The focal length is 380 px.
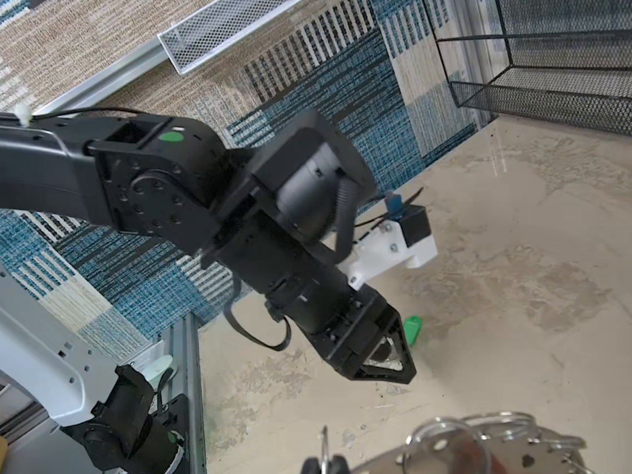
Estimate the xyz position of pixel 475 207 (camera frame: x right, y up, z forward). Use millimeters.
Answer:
(246, 41, 581)

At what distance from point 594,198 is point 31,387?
0.67m

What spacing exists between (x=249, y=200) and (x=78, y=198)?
0.347 feet

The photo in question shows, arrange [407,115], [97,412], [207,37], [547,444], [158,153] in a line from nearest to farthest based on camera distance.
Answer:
[547,444]
[158,153]
[97,412]
[207,37]
[407,115]

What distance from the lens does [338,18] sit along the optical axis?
2.217ft

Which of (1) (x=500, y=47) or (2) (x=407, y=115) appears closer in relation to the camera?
(1) (x=500, y=47)

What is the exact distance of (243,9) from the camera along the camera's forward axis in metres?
0.58

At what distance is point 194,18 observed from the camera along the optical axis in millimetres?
564

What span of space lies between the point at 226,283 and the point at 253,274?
0.53m

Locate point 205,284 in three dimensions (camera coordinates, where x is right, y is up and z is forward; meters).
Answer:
(-0.221, -0.093, 0.764)

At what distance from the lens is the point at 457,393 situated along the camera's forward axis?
14.57 inches

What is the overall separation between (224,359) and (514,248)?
1.491ft

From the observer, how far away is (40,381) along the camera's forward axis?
36.8 cm

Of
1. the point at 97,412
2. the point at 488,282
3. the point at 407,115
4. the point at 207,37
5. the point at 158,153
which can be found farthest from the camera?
the point at 407,115

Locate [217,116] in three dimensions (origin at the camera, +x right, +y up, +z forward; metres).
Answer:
(-0.168, 0.191, 0.671)

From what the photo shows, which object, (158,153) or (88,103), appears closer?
(158,153)

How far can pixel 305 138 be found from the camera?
0.758 feet

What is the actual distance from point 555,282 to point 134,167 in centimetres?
42.6

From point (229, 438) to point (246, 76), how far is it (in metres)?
0.53

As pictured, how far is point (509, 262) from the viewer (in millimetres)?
467

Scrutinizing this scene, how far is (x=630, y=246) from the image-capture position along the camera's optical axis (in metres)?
0.40

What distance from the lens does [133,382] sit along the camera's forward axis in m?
0.45

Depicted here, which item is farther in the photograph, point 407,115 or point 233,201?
point 407,115
